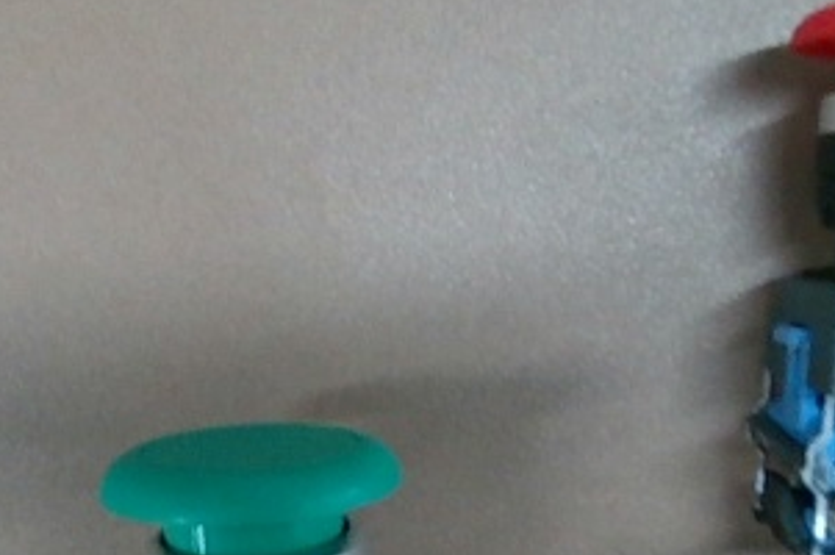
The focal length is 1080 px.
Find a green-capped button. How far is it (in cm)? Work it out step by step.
Pixel: (262, 492)
Opposite edges: (110, 509), (398, 485)
Apparent span = sqrt((398 - 110)^2 + (509 - 485)^2) = 289 px
Actual span: about 3.6 cm
Distance = focal length * actual span / apparent span = 1080 * 3.6 / 289 = 13.5 cm
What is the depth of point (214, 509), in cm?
12.9
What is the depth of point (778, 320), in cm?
15.9
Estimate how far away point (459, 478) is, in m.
0.171
